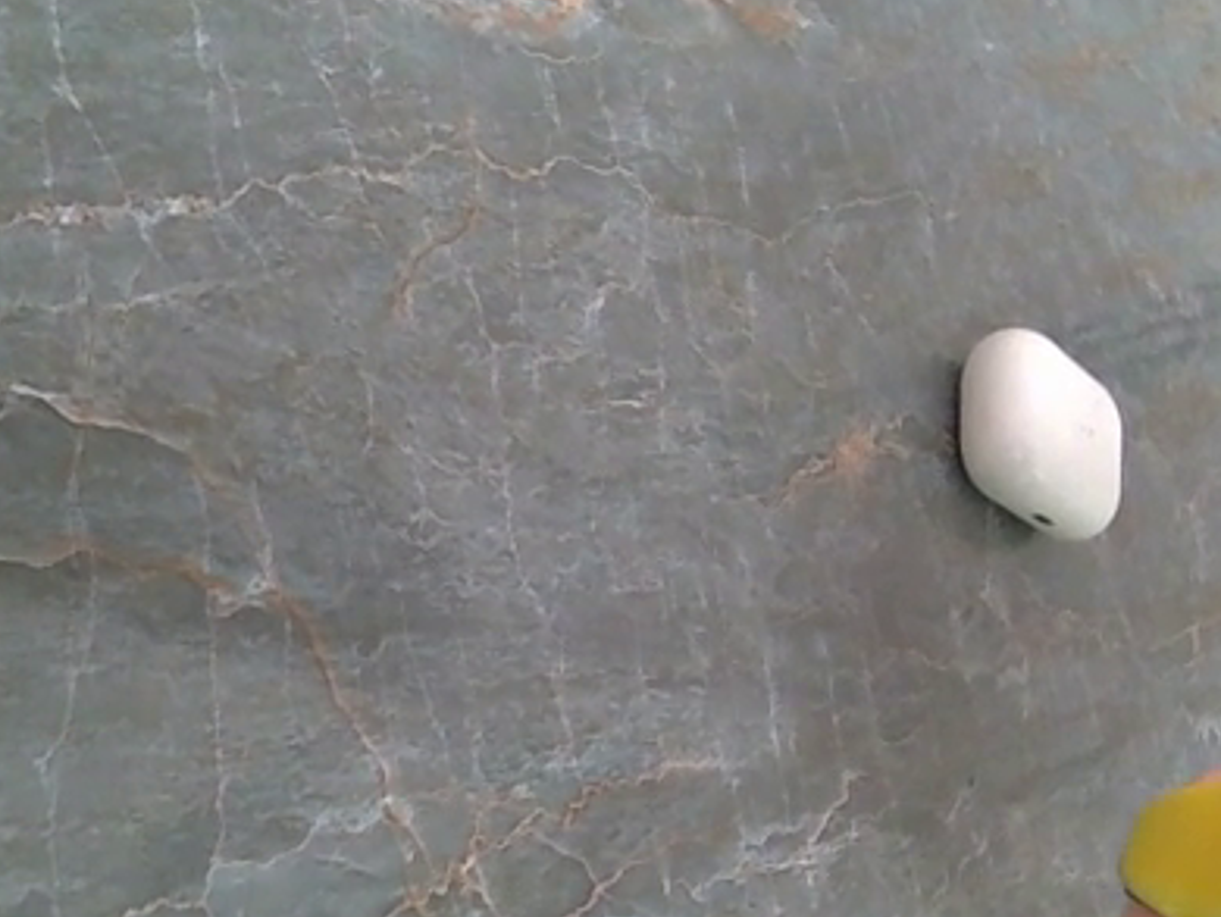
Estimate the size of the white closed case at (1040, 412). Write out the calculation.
Physical span ≈ 4.9 cm
Edges: (1040, 333), (1040, 530)
Span in the image = 530 - 333 = 197 px
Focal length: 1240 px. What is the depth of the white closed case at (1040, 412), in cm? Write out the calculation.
Distance from the camera = focal length × physical span / span in the image = 1240 × 4.9 / 197 = 30.8 cm
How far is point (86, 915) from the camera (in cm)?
14.6
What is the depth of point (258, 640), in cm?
16.7
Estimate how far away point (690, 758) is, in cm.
22.3
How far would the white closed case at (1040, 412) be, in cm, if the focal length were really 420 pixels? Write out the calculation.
Distance from the camera = focal length × physical span / span in the image = 420 × 4.9 / 197 = 10.4 cm
